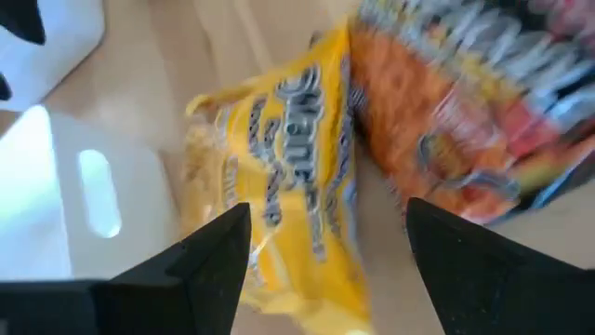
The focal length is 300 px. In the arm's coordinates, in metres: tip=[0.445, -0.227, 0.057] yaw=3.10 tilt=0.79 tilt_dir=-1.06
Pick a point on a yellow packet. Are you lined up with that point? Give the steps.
Yellow packet: pixel (289, 201)
Spot straight below the gripper: (355, 225)
Error right in the image ≈ -0.023 m
Error up in the image ≈ 0.010 m
Image right, in the arm's axes = (cos(yaw), sin(yaw)) = (cos(3.10), sin(3.10)) = (-0.999, 0.042)
Image up, in the arm's axes = (-sin(yaw), cos(yaw)) = (-0.042, -0.999)
Move = error right * image right + error up * image up = -0.023 * (-0.999, 0.042) + 0.010 * (-0.042, -0.999) = (0.023, -0.011) m
Goal = tip + move = (0.445, -0.227) + (0.023, -0.011) = (0.468, -0.238) m
Distance to move = sqrt(0.023^2 + (-0.011)^2) = 0.025 m
Lined up (within 0.02 m)? 0.025 >= 0.02, so no
